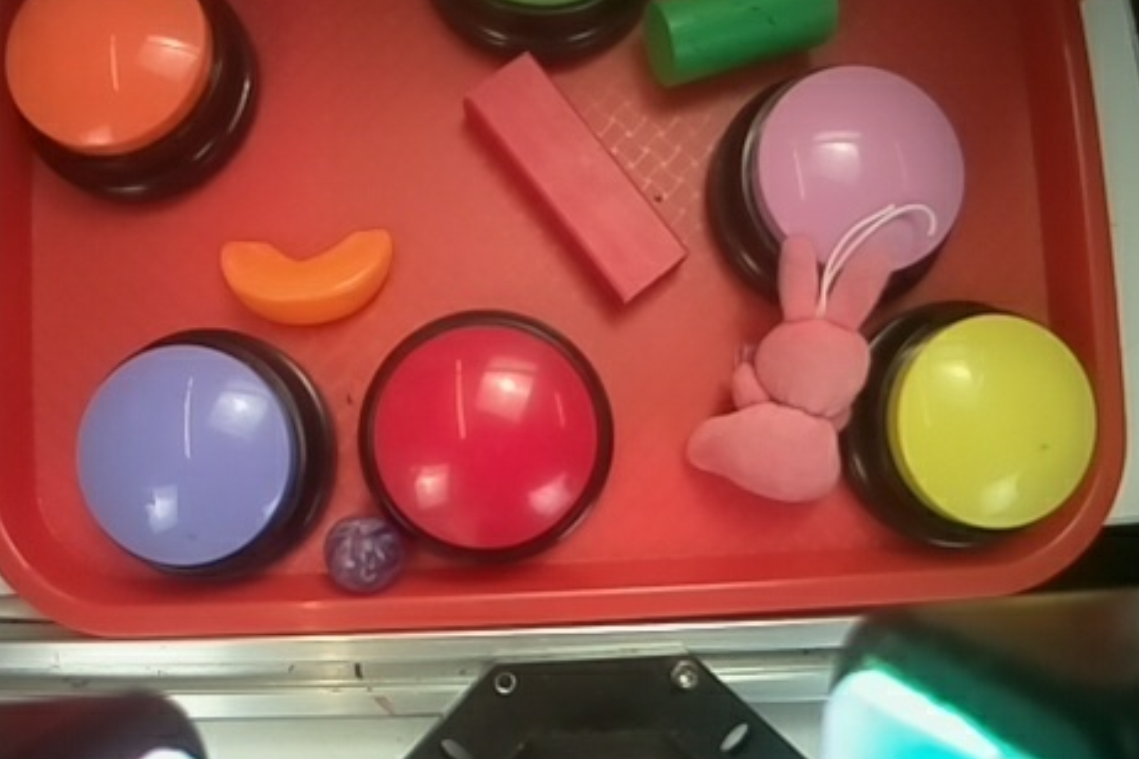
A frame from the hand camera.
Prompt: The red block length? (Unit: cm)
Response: 9.0 cm.

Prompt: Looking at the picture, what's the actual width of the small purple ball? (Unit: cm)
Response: 2.7 cm.

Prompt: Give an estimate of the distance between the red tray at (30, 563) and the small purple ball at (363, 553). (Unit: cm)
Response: 12.0 cm.

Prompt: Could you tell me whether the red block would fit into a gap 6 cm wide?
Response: Yes.

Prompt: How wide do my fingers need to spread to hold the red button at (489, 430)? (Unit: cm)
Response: 8.2 cm.

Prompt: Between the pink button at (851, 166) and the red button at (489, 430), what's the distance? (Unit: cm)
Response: 14.4 cm.

